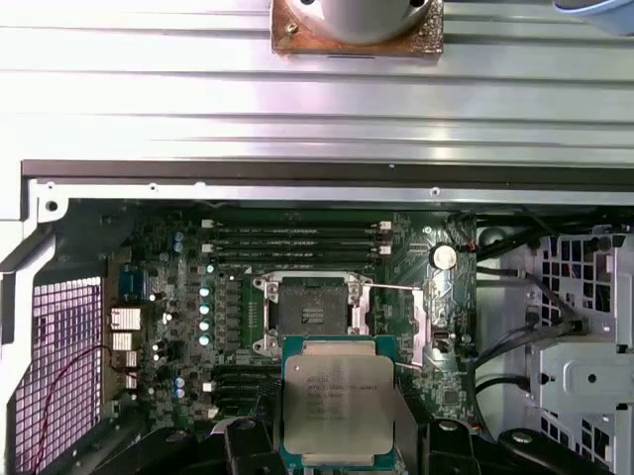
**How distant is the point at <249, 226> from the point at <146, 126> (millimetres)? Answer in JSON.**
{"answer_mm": 138}

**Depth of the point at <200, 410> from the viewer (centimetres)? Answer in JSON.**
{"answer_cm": 33.7}

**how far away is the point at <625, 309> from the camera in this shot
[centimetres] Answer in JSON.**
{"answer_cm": 26.3}

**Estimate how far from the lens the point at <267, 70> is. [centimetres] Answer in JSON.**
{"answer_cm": 36.5}

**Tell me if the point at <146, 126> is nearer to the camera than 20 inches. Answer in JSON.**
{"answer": true}

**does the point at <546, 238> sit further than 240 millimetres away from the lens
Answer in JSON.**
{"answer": true}

